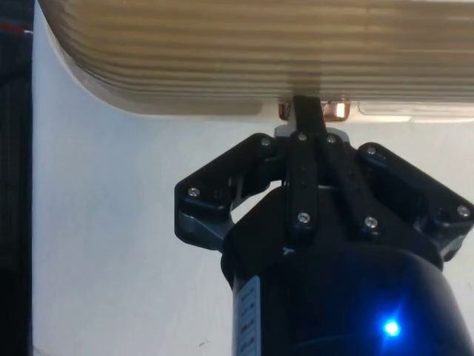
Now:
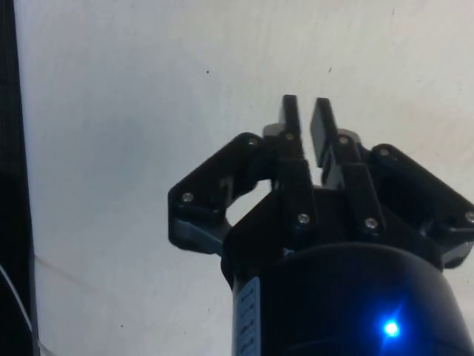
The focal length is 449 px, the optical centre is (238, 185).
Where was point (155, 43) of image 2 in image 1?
[151, 174]
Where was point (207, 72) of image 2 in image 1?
hidden
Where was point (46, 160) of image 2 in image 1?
[49, 272]
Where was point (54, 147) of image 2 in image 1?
[57, 261]
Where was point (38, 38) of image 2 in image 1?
[51, 171]
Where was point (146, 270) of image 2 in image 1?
out of view
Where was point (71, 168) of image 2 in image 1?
[71, 279]
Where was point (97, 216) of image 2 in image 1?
[92, 322]
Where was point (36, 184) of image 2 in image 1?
[39, 294]
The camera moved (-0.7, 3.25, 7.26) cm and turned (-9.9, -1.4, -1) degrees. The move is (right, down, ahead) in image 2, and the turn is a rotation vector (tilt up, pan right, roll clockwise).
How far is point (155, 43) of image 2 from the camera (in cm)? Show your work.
Same point in image 1: (151, 174)
Lens distortion: small
Without the rotation = (151, 174) rotated by (9.9, 1.4, 1) degrees = (162, 94)
Shift in y = 94 − 43 = 51 px
Pixels from centre = 94 − 185 = -91 px
Depth = (focal length × move down − pixels from centre × move ahead) / shift = (449 × 3.25 − (-91) × 7.26) / 51 = (1459.25 − (-660.66)) / 51 = 2119.91 / 51 = 41.6 cm
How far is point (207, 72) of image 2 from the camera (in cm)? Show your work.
Same point in image 1: hidden, so can't triangulate
Depth by eye ≈ 43.5 cm
